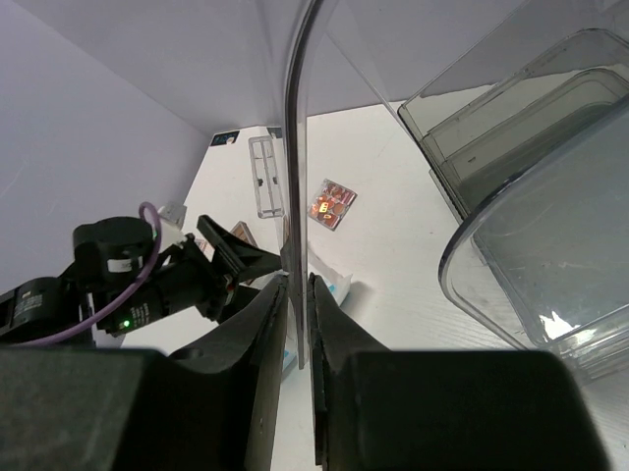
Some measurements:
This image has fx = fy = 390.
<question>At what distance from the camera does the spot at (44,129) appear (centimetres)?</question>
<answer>75.5 centimetres.</answer>
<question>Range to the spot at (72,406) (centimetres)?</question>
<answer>I'd say 3.1 centimetres.</answer>
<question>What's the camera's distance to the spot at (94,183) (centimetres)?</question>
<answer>It's 82.6 centimetres away.</answer>
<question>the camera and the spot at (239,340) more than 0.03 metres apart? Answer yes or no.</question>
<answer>Yes</answer>
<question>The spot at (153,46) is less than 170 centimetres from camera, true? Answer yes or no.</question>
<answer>Yes</answer>
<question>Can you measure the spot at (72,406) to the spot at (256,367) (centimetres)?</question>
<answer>It comes to 4.4 centimetres.</answer>
